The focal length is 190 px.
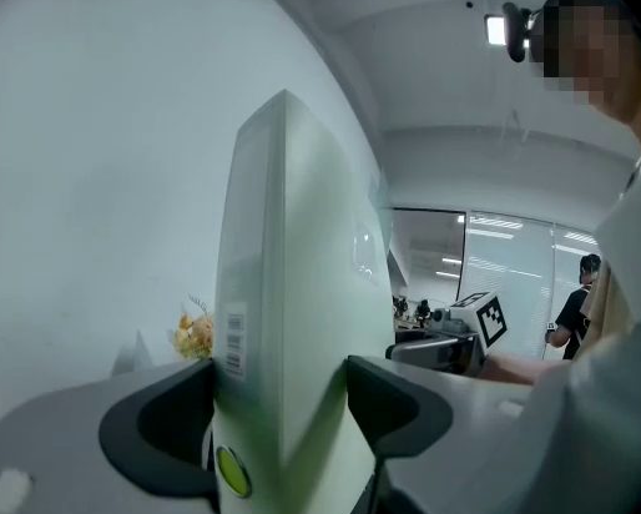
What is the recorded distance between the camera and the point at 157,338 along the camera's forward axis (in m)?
0.310

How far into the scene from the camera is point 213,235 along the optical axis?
51.4 centimetres

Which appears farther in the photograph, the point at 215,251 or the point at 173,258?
the point at 215,251

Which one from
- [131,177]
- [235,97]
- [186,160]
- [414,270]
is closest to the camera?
[131,177]

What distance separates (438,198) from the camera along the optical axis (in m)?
2.331

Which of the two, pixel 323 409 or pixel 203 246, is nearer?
pixel 323 409

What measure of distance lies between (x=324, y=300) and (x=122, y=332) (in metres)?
0.555

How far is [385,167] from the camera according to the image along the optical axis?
8.834ft

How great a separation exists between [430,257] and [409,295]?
1.339 metres

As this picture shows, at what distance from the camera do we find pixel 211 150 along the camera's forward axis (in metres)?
0.467

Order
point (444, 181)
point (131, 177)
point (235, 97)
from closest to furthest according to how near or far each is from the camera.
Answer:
point (131, 177), point (235, 97), point (444, 181)

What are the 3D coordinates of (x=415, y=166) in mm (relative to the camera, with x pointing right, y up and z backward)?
(1393, 1299, -2514)

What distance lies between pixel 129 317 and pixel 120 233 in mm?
212

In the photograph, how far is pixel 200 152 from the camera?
0.439 m

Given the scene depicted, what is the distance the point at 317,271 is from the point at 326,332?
1.18 inches

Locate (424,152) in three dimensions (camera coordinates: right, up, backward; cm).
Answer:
(155.0, 151.9, -247.8)

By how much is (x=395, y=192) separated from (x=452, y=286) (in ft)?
13.864

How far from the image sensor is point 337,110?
3.740 feet

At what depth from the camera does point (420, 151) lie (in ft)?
8.223

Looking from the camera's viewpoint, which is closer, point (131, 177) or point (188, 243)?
point (131, 177)

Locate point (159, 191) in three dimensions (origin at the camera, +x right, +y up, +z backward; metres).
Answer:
(-0.398, 0.175, -0.360)

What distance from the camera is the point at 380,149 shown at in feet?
8.466

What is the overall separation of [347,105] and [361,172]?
564mm
